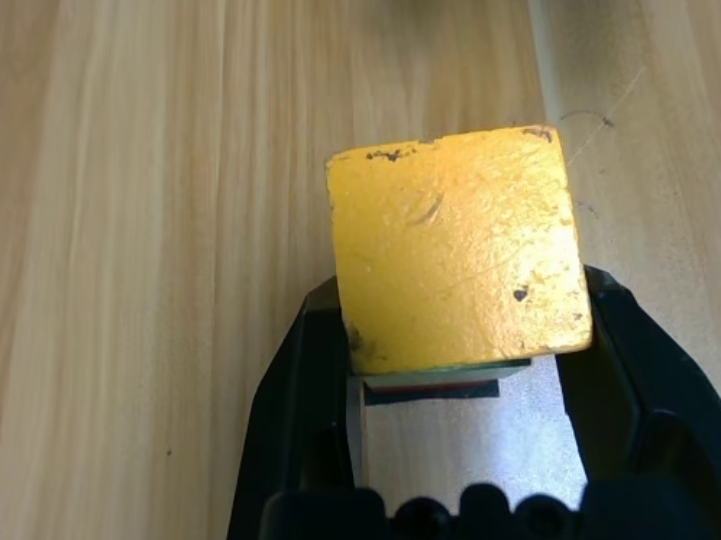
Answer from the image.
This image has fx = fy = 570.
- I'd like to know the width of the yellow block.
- 44 mm
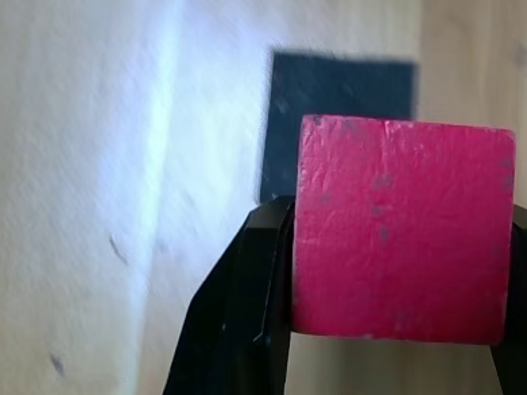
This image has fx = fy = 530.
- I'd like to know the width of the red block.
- 39 mm
